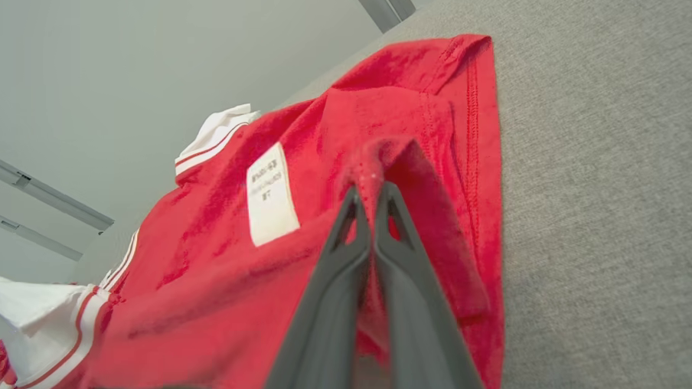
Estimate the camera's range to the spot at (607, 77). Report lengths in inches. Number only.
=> 6.9
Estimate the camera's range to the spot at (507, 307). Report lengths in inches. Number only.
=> 6.0
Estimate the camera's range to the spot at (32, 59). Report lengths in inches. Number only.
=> 29.3
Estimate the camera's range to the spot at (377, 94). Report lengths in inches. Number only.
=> 10.0
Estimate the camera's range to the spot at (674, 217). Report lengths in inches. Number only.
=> 5.1
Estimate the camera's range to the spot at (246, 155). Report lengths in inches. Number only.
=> 13.1
